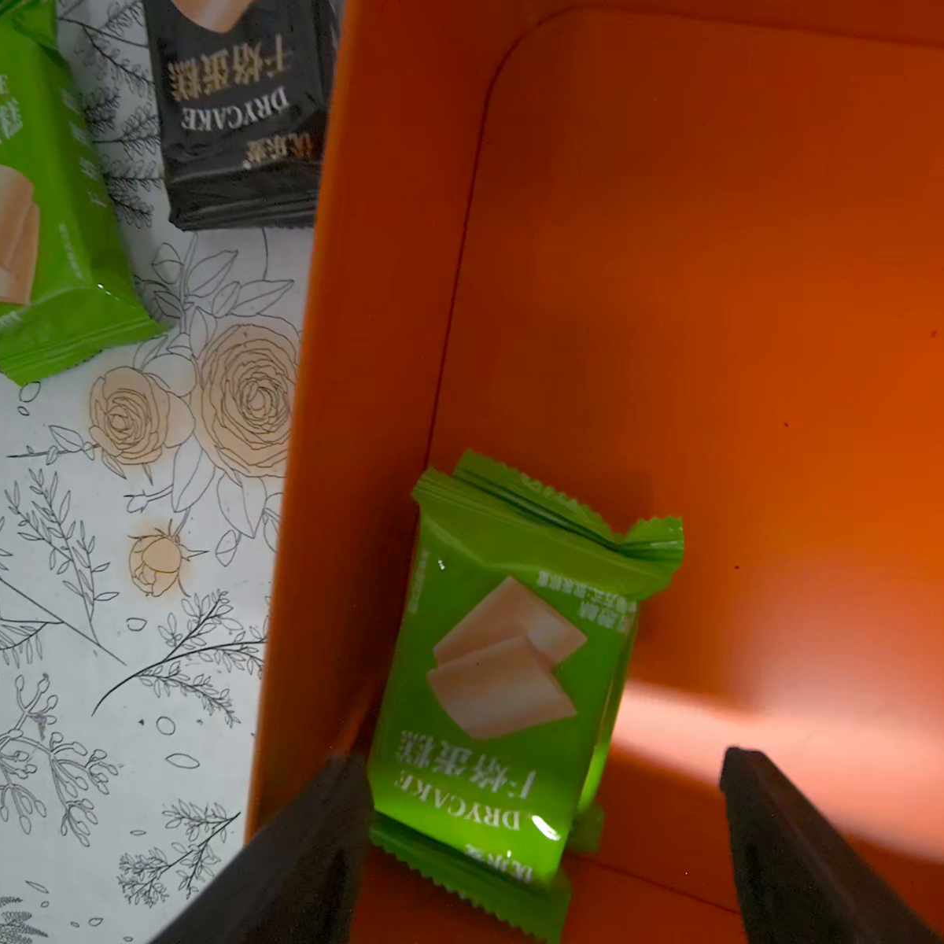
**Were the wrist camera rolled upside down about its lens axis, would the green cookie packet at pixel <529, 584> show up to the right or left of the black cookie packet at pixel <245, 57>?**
left

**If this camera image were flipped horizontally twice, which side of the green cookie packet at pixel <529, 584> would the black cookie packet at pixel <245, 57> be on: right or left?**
left

